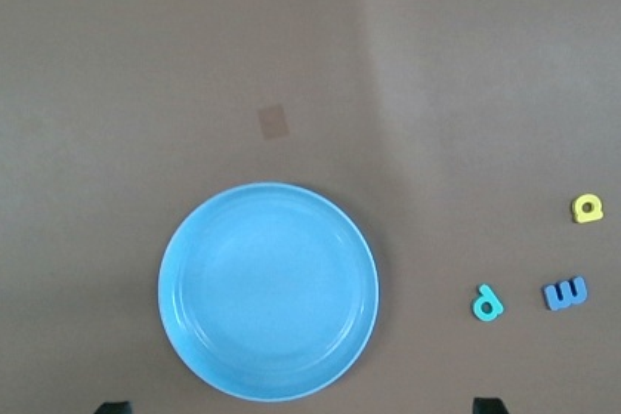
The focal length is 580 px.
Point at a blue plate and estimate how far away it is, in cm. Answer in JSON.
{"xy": [269, 292], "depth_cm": 53.0}
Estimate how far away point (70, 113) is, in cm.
52.8
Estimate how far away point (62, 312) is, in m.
0.536
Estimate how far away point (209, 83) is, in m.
0.526
